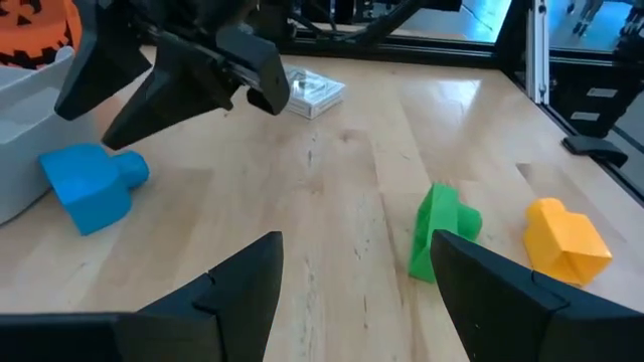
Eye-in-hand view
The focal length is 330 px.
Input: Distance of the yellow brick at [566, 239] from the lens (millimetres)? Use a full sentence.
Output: The camera is separated from the yellow brick at [566, 239] by 205 mm.
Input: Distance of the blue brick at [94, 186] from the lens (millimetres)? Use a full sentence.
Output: The camera is separated from the blue brick at [94, 186] by 211 mm.
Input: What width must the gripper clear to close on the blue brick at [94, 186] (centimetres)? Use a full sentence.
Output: The estimated width of the blue brick at [94, 186] is 6.1 cm.
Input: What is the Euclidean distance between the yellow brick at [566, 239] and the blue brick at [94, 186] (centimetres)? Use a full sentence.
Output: A straight line from the yellow brick at [566, 239] to the blue brick at [94, 186] would be 30.6 cm long.
